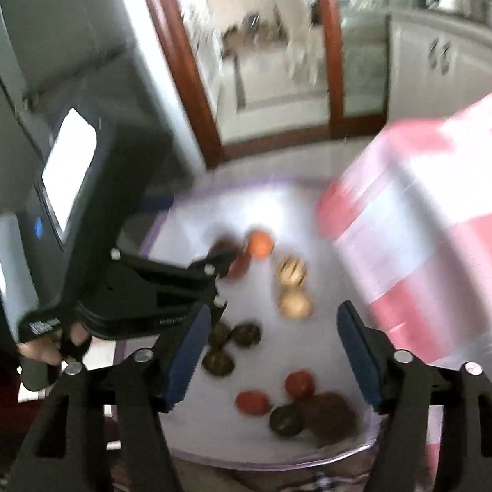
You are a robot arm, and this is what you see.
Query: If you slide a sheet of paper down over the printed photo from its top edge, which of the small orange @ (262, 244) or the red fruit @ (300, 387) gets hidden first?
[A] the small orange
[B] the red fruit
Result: A
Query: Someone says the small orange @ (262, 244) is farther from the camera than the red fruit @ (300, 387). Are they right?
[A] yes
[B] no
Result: A
